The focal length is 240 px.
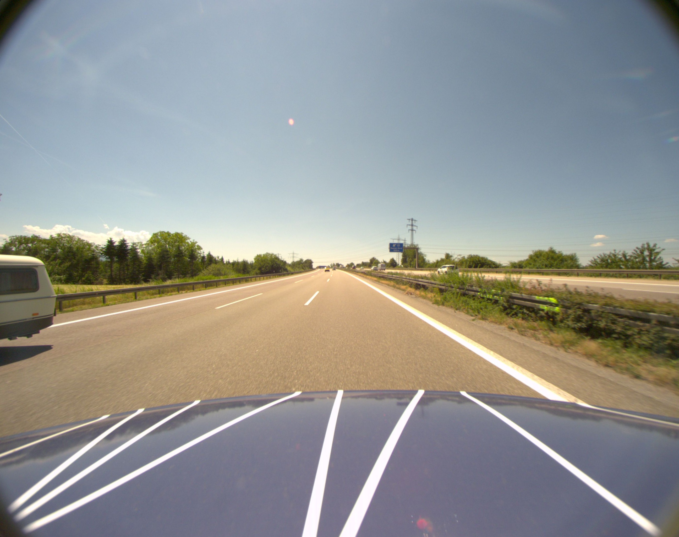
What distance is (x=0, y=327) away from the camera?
4.59 m

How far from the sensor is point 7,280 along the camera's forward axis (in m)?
4.72

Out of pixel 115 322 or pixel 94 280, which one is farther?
pixel 94 280

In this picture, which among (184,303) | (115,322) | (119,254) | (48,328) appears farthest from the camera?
(119,254)

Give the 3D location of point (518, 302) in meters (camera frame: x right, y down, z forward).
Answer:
(4.76, 0.83, 6.38)

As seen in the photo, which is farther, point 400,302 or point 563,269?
point 563,269

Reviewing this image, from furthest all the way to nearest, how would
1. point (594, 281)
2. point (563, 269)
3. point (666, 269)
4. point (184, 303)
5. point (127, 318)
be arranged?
1. point (563, 269)
2. point (666, 269)
3. point (594, 281)
4. point (184, 303)
5. point (127, 318)

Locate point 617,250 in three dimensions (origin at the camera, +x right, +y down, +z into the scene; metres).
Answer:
(27.74, -2.04, 23.88)

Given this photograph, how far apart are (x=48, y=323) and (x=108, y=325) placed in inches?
119

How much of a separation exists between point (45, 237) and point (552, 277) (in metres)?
111

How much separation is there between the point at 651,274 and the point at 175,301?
36.9 m

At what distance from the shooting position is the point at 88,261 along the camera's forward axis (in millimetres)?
48035

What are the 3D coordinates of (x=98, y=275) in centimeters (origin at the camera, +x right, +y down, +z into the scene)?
(-5095, 97, 5004)

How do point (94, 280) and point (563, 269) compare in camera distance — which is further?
point (94, 280)

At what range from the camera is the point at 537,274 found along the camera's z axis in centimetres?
2781

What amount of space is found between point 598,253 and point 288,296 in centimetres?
3170

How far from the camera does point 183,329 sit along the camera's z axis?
716cm

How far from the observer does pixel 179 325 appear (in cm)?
772

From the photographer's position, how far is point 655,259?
20278 millimetres

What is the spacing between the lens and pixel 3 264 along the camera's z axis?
4759 millimetres

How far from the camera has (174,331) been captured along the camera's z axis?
6.92m

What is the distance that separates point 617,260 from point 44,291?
124ft

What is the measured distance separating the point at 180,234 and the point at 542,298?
212 feet
